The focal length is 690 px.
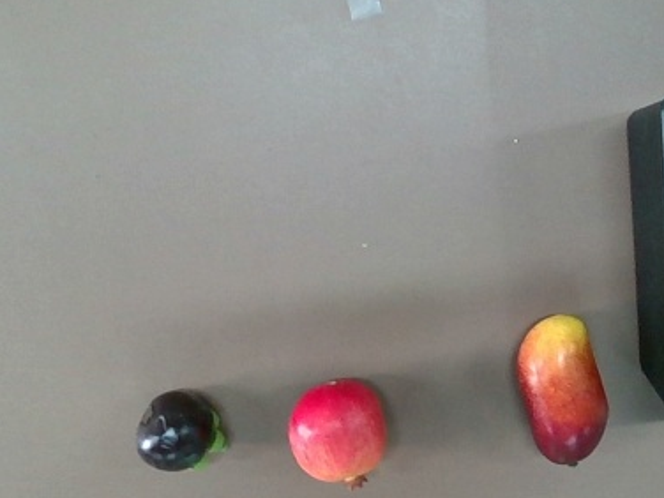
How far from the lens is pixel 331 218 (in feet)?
1.815

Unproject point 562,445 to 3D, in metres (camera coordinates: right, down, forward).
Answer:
(0.181, 0.155, 0.519)

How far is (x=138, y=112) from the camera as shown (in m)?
0.556

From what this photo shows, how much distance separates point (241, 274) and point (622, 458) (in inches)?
14.25

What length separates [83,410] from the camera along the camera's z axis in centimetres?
60.3

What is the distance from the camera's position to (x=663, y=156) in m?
0.433

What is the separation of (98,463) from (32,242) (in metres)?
0.198

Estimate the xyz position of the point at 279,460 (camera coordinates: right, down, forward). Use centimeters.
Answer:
(-4.4, 18.3, 59.4)

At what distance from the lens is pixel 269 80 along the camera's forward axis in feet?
1.777

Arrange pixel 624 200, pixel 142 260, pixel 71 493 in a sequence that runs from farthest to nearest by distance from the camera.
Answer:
1. pixel 71 493
2. pixel 142 260
3. pixel 624 200

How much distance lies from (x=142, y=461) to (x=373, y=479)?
0.661 feet

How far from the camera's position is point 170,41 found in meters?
0.545

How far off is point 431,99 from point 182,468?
1.158 feet

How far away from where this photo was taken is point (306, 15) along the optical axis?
0.531 metres

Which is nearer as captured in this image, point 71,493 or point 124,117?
point 124,117

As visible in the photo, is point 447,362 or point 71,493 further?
point 71,493

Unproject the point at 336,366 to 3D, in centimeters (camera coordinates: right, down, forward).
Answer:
(0.4, 9.9, 57.4)

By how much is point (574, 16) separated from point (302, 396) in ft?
1.231

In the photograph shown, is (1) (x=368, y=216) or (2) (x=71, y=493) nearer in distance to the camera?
(1) (x=368, y=216)

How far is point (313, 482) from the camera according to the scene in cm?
59.5

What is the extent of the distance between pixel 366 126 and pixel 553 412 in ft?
0.873

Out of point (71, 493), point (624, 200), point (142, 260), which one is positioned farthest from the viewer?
point (71, 493)

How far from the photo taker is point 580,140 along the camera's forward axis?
0.527 meters
